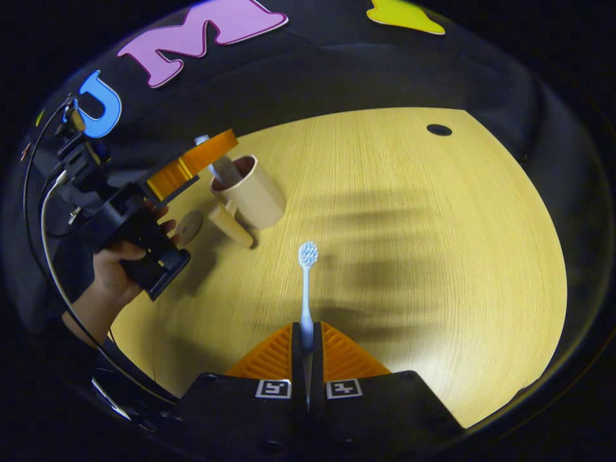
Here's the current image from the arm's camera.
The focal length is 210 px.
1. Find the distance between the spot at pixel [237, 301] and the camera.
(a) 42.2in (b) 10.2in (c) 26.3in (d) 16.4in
b
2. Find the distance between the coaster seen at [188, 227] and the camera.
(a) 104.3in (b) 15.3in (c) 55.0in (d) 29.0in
b
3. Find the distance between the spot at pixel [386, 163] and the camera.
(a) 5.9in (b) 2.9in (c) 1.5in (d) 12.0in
d
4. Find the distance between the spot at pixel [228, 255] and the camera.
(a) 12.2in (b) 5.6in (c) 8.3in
a
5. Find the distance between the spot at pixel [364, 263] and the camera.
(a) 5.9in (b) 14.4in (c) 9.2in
c
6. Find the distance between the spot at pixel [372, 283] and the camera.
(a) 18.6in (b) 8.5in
b
